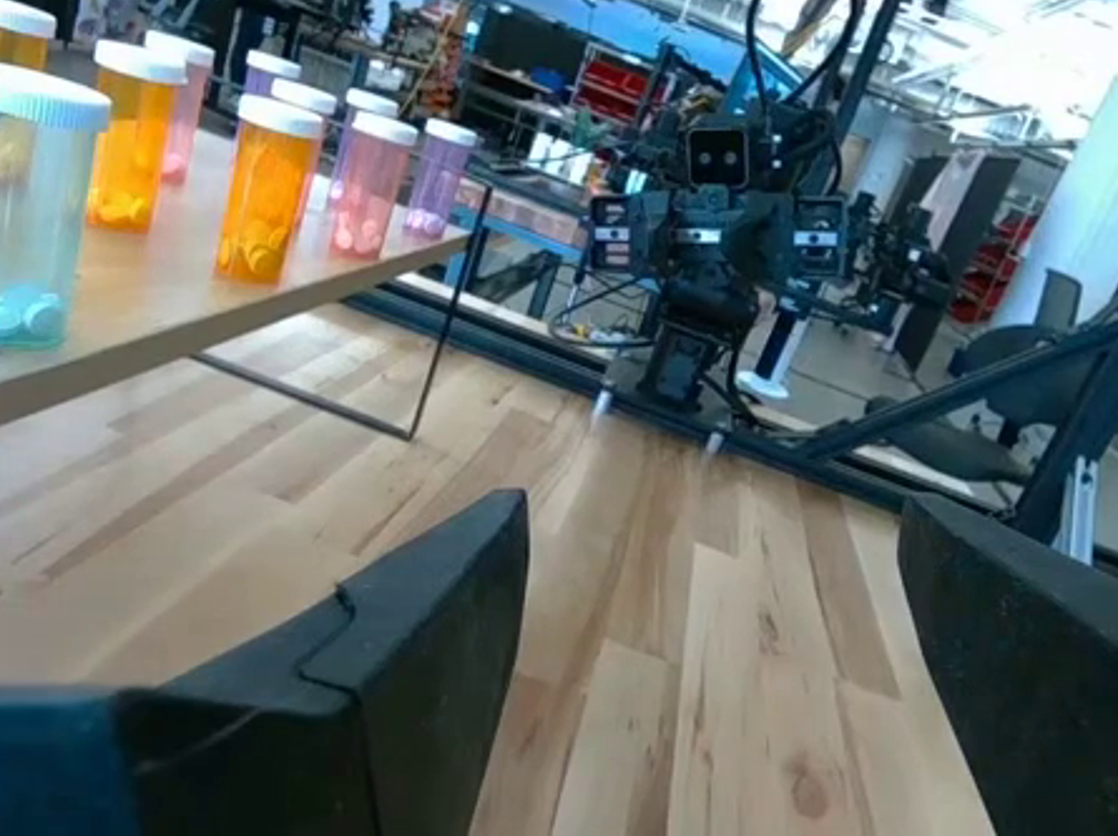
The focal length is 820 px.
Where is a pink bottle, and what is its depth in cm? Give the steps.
Position in the image: (380, 136)
Edges: (335, 178), (395, 196)
Size in pixels = √((395 − 335)² + (196 − 178)²) = 63 px
Physical size ≈ 2.7 cm
Distance from the camera = focal length × physical size ÷ size in pixels = 820 × 2.7 ÷ 63 = 35.1 cm
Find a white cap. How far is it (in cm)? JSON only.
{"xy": [23, 94], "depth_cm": 17.9}
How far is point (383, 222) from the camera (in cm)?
38.2
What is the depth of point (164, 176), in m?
0.365
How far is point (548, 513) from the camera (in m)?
0.527
